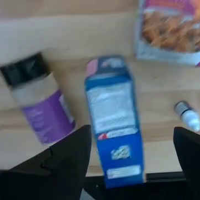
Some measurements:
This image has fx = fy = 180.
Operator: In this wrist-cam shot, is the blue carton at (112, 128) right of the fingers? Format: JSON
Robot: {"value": false}
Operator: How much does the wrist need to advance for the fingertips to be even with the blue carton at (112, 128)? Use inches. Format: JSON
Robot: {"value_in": 1.8}
